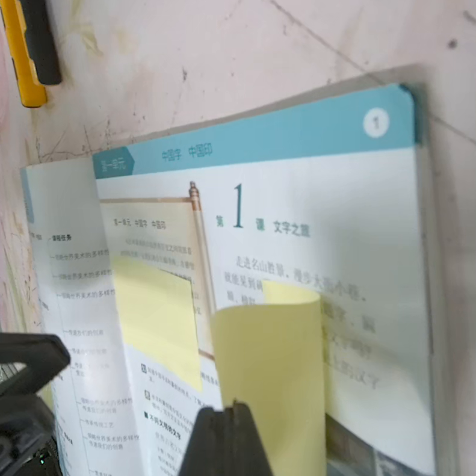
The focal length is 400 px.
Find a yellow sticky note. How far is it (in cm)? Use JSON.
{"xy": [272, 379], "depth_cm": 11.4}
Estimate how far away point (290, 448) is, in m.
0.117
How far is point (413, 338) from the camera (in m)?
0.103
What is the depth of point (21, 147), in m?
0.368
